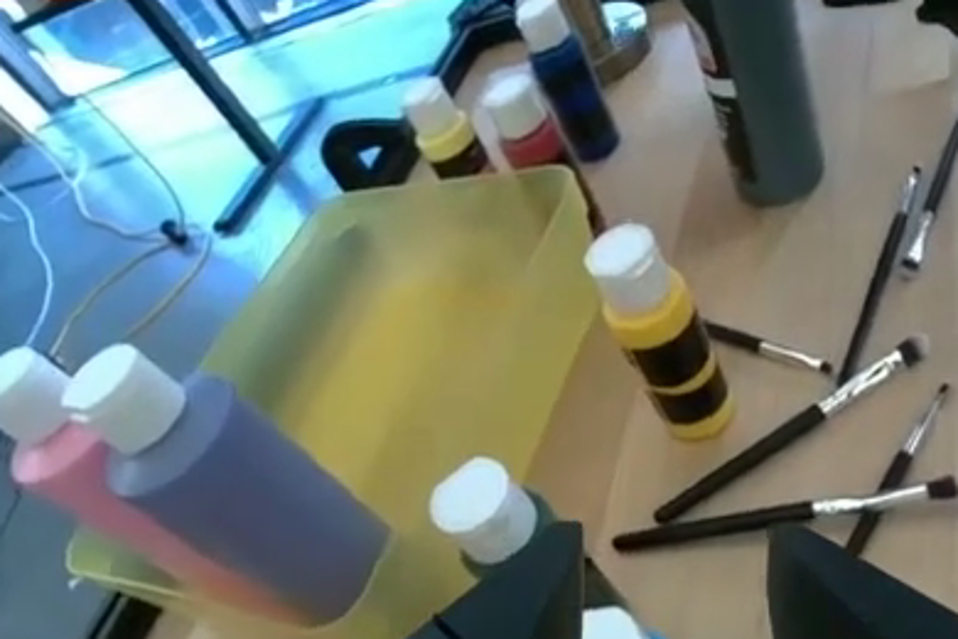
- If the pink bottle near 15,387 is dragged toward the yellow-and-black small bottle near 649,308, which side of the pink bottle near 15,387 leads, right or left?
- right
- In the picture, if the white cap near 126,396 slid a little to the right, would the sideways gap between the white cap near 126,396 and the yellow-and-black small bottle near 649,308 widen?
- no
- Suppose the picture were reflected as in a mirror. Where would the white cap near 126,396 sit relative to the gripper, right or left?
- right
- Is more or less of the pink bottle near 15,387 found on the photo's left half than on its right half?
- more
